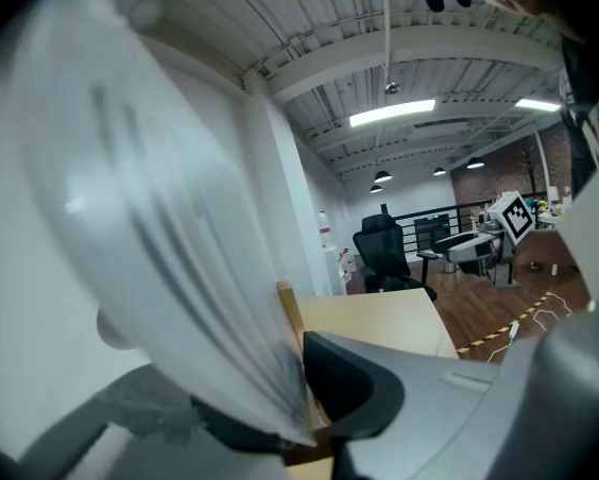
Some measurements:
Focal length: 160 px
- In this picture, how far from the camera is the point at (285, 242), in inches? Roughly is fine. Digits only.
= 53
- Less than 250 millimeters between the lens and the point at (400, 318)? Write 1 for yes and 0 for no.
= 0
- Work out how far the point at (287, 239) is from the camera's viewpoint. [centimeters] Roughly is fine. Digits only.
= 134
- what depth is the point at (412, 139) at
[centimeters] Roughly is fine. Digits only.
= 342
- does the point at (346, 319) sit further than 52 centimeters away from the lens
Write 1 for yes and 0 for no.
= 1
